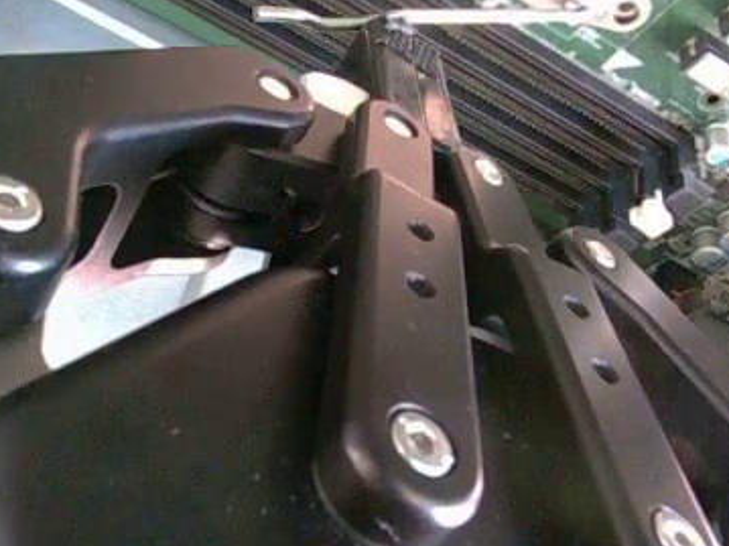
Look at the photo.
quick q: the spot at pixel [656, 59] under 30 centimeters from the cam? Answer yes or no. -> Yes.
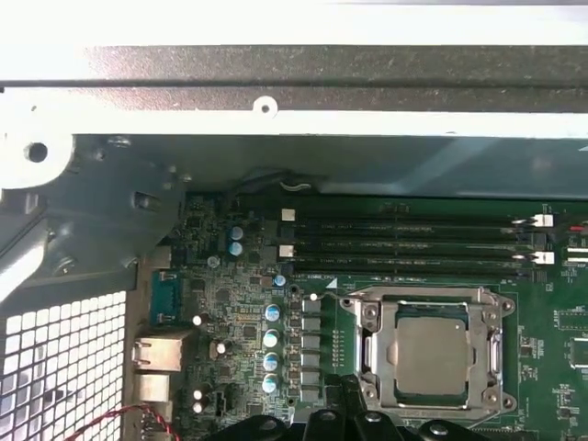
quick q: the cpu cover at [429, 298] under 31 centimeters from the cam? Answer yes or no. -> Yes.
